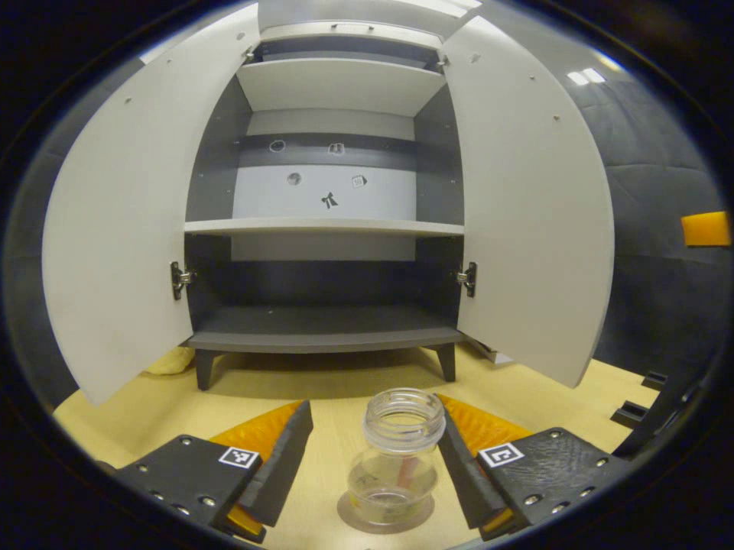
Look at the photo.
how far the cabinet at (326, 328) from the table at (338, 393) Roughly 14.2 cm in a straight line.
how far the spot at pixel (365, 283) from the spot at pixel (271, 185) Roughly 39.1 cm in a straight line.
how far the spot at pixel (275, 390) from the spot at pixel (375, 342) Roughly 21.8 cm in a straight line.
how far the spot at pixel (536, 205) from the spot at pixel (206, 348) Roughly 52.6 cm in a straight line.
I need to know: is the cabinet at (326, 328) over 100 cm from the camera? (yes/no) No
